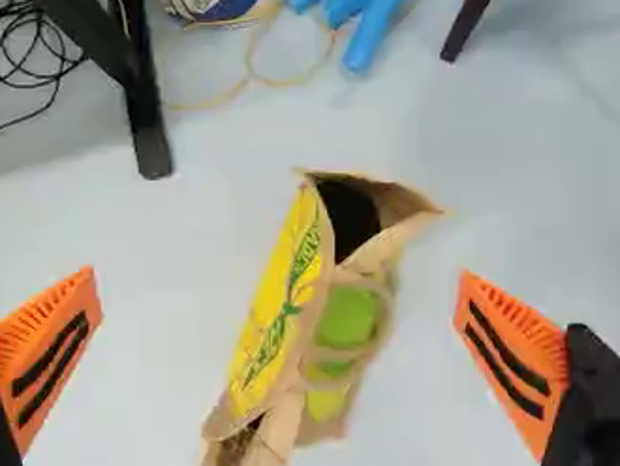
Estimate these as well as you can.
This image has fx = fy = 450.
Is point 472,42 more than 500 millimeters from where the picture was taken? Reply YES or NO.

YES

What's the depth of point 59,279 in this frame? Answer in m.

0.915 meters

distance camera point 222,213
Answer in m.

0.922 meters

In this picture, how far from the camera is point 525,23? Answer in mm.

953 millimeters

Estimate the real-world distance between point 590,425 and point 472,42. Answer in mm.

992 millimeters

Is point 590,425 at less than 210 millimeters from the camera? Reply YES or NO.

YES

